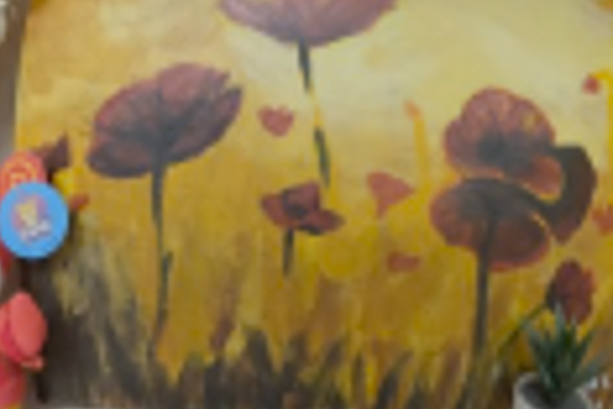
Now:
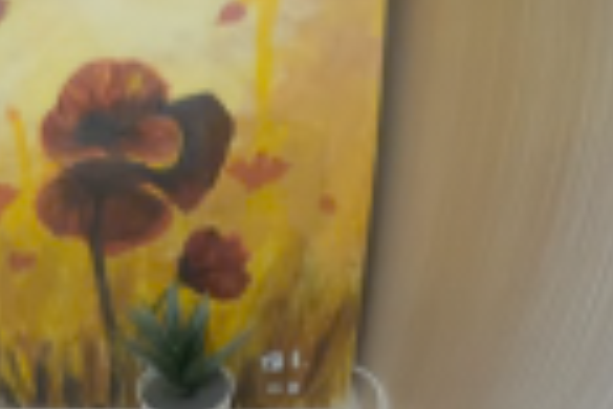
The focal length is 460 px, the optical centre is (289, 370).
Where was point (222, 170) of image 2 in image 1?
[588, 213]
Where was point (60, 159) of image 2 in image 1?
[461, 170]
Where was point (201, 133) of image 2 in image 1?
[576, 179]
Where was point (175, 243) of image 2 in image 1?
[548, 269]
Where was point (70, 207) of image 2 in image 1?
[466, 218]
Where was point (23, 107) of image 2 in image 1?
[424, 107]
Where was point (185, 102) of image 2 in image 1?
[566, 149]
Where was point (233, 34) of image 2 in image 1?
[594, 102]
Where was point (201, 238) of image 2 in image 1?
[567, 268]
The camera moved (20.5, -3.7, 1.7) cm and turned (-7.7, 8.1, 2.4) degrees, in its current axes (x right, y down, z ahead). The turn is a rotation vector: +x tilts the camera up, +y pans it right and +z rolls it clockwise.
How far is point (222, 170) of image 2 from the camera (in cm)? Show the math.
In image 1: (588, 213)
Lens distortion: too large to triangulate
Depth by eye ≈ 24.8 cm
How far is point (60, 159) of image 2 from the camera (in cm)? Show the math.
In image 1: (461, 170)
Lens distortion: too large to triangulate
Depth by eye ≈ 23.0 cm
